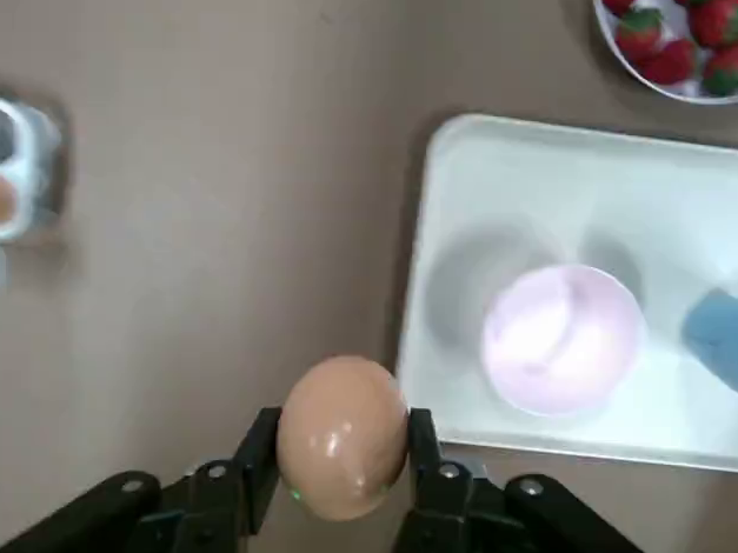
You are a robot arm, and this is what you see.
Along the viewing direction, how far away is the egg near (343, 434)? Reply in plain English. -> I'd say 12.7 centimetres.
Looking at this photo, what's the depth of pixel (191, 274)? Reply in plain English. -> About 37.2 centimetres.
Compute the depth difference, pixel (649, 55) minus pixel (235, 461). Reply in plain English. -> Around 21.7 centimetres deeper.
the depth at pixel (605, 295)? Reply in plain English. -> Looks like 35.8 centimetres.
Can you tell how far pixel (148, 98) is from the camera? Reply in plain English. -> Its depth is about 34.3 centimetres.
For this image, determine the depth of pixel (173, 94). Reply in plain English. -> Pixel (173, 94) sits about 34.3 centimetres away.
How far away does pixel (210, 160) sit from the point where this was shot? Reply in plain English. -> Looks like 35.3 centimetres.
